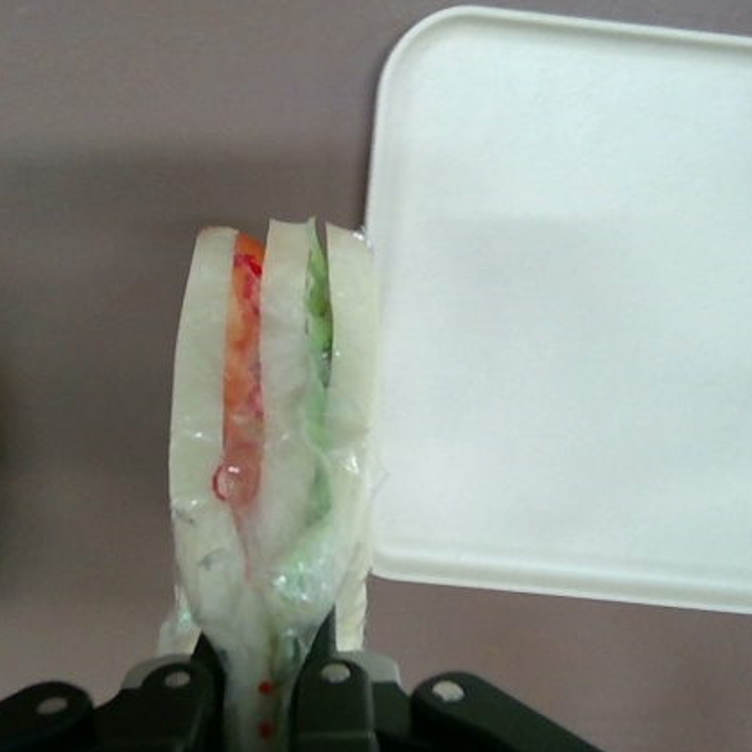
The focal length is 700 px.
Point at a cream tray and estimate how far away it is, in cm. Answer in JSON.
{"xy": [650, 298], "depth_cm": 31.4}
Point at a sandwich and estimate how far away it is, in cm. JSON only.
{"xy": [270, 426], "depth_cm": 16.0}
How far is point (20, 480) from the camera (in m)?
0.36
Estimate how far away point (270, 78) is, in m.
0.29
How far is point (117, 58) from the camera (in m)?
0.28
